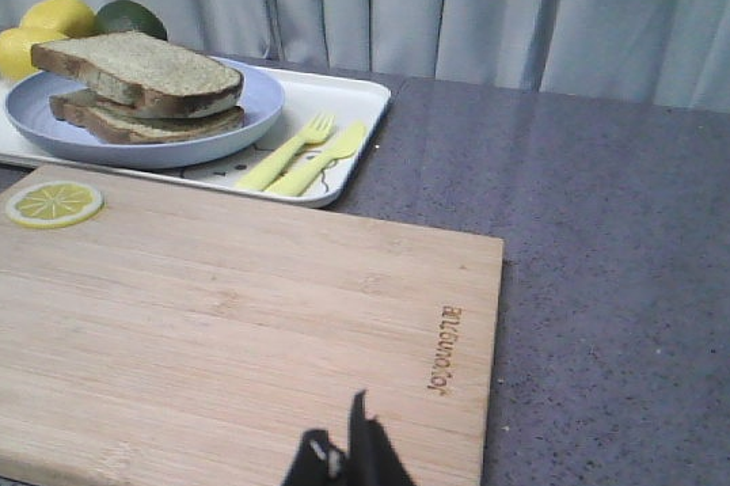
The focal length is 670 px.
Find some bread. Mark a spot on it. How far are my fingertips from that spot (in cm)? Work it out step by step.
Where the fingertips would meet: at (349, 478), depth ≈ 11.7 cm
Bread: at (148, 73), depth ≈ 52.2 cm
Ahead = object depth - fingertip depth = 52.2 - 11.7 = 40.5 cm
Right of the fingertips ≈ -14.6 cm
Down from the fingertips ≈ -20.4 cm
Straight-line distance = √(ahead² + right² + down²) = √(40.5² + (-14.6)² + (-20.4)²) = 47.6 cm
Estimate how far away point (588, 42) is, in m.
0.690
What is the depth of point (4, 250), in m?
0.393
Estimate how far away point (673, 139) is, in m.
0.626
